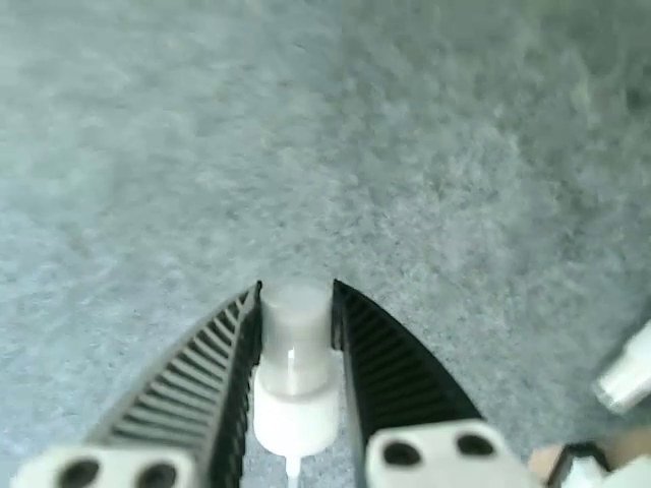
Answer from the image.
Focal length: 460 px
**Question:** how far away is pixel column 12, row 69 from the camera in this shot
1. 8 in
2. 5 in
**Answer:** 1

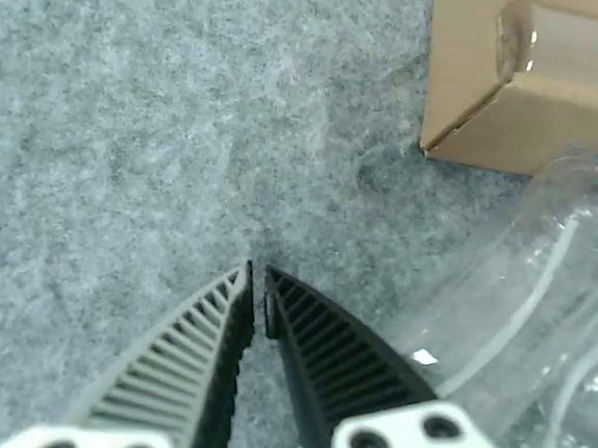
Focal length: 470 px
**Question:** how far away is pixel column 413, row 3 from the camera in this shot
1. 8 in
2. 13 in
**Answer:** 1

